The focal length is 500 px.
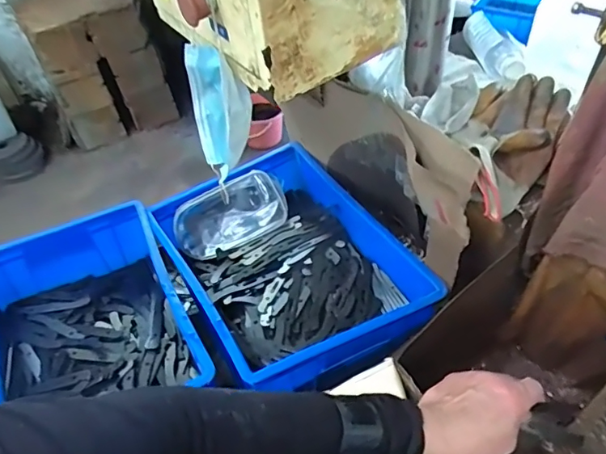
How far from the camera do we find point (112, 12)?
1766 millimetres

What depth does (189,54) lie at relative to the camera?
57.9 cm

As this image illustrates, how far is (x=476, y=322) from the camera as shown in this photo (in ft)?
1.991

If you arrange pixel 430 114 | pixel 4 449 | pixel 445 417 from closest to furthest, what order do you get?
pixel 4 449 < pixel 445 417 < pixel 430 114

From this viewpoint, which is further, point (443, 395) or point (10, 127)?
point (10, 127)

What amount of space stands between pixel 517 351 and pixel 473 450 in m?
0.361

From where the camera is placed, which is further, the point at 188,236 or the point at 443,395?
the point at 188,236

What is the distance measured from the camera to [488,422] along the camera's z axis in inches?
16.44

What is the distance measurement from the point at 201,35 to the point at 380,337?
0.447m

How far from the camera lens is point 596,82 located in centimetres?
51.4

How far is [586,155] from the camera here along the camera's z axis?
1.774ft

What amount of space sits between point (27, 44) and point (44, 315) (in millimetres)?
1557

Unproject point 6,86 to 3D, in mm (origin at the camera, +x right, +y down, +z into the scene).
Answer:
(-1293, -611, 2190)

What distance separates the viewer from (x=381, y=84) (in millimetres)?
641

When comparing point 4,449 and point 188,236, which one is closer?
point 4,449

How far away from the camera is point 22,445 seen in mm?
241

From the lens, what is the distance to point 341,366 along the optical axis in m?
0.646

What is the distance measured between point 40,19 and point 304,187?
56.88 inches

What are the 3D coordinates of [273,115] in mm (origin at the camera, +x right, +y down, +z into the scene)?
(-115, -430, 1912)

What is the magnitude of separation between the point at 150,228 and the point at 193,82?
0.301 meters

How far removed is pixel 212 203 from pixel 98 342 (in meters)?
0.282

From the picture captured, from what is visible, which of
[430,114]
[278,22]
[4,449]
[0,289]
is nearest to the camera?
[4,449]

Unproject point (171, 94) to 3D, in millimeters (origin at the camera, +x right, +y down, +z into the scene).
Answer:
(-533, -534, 2020)
